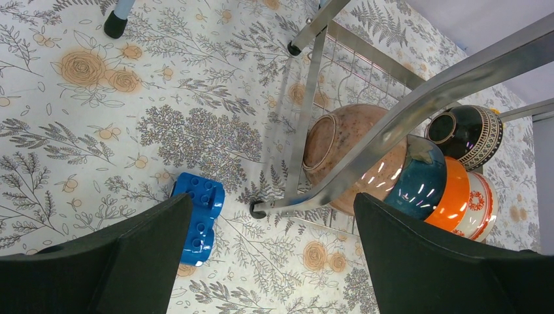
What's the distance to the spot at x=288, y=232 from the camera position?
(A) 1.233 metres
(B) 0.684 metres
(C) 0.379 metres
(C) 0.379 metres
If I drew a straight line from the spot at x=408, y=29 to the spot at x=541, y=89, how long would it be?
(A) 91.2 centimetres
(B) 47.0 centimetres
(B) 47.0 centimetres
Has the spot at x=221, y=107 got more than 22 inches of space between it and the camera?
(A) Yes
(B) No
(B) No
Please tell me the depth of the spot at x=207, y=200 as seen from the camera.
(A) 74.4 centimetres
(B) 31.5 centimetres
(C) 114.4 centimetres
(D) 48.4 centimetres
(B) 31.5 centimetres
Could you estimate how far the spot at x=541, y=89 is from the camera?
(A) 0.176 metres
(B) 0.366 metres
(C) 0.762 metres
(C) 0.762 metres
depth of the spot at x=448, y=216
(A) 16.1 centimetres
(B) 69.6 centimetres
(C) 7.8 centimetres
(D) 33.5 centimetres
(D) 33.5 centimetres
